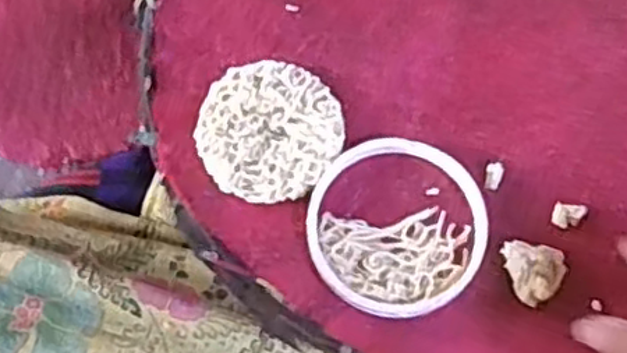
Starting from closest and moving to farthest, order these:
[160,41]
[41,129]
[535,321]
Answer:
[535,321] → [160,41] → [41,129]

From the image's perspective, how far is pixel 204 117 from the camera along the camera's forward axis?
43.2 centimetres

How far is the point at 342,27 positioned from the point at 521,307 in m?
0.17

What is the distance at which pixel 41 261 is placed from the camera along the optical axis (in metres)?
0.48

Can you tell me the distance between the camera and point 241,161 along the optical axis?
1.380ft

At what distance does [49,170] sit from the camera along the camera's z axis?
2.116 feet

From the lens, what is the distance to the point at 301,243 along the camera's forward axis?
1.369 feet

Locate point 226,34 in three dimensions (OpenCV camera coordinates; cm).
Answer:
(-4.6, -7.6, 45.1)

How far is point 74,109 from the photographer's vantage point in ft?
2.15

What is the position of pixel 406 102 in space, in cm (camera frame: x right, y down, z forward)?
(4.8, -3.9, 44.3)

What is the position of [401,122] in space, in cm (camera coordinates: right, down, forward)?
(4.6, -2.8, 43.9)

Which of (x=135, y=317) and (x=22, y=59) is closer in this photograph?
(x=135, y=317)

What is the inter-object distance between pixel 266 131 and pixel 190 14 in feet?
0.26

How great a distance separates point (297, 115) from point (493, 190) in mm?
107

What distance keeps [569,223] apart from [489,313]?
0.06 m

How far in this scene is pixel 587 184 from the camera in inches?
17.02

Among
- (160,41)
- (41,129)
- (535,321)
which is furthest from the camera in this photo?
(41,129)

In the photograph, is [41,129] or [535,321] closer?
[535,321]

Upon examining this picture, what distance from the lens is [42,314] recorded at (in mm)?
465

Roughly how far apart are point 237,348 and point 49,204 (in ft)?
0.69

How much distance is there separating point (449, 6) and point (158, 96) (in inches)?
6.44

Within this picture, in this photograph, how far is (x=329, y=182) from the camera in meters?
0.42
